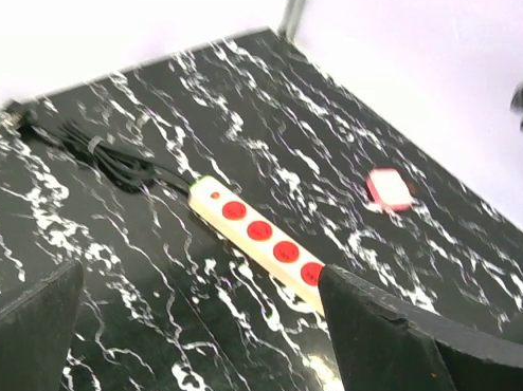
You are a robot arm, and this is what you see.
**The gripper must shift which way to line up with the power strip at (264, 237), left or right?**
right

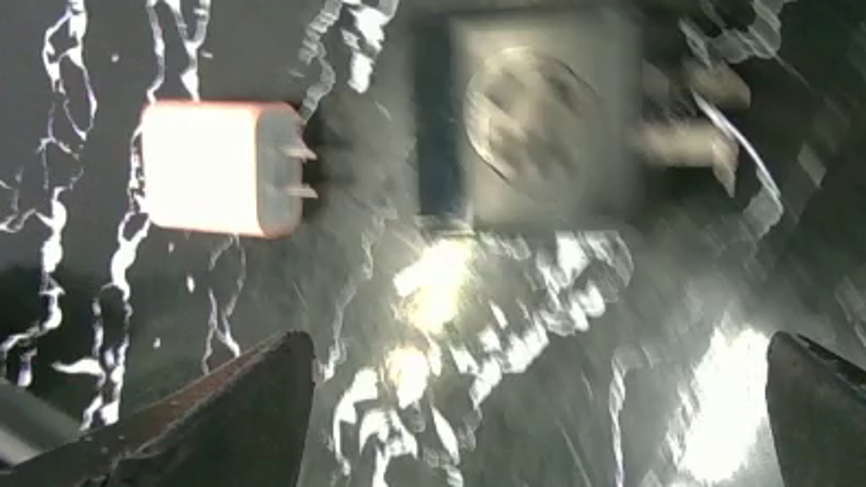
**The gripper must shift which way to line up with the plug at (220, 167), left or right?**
left

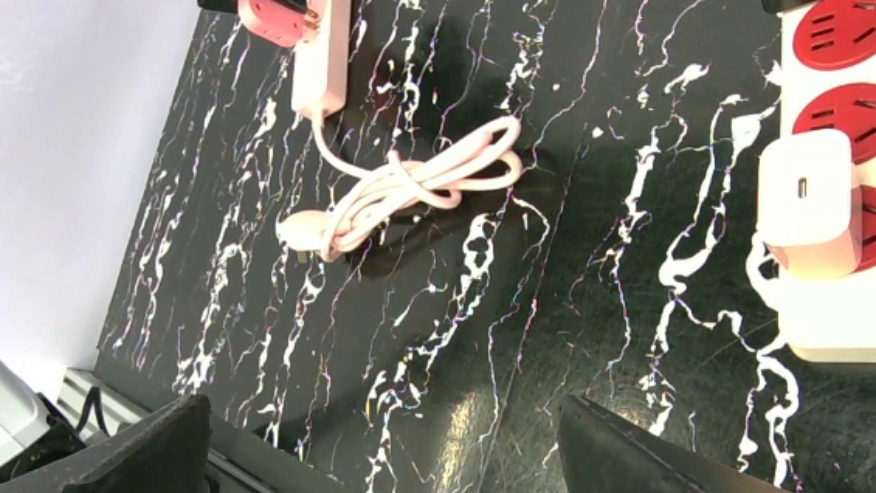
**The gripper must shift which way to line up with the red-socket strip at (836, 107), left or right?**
right

